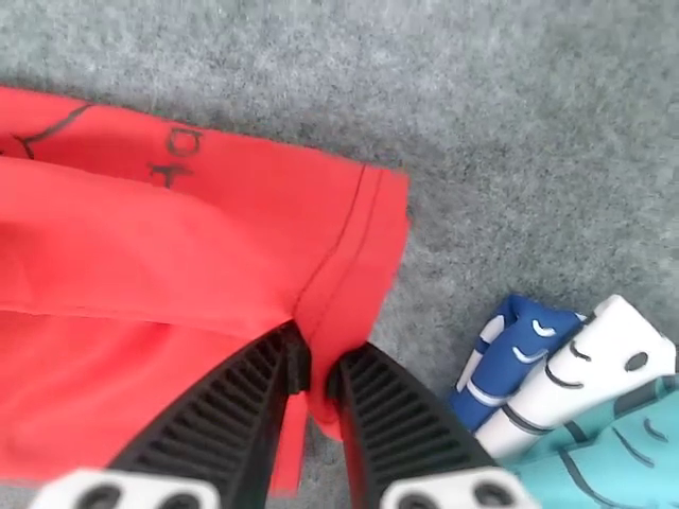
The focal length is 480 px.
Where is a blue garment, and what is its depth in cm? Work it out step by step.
Pixel: (536, 329)
Opposite edges: (482, 331), (525, 374)
Size in pixels = √((525 - 482)² + (374 - 331)²) = 61 px
True size ≈ 2.7 cm
Distance from the camera = focal length × true size / size in pixels = 480 × 2.7 / 61 = 21.2 cm
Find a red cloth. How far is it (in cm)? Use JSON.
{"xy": [135, 283], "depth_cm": 16.9}
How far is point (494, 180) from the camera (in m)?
0.21
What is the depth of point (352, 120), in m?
0.20
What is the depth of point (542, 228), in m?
0.22
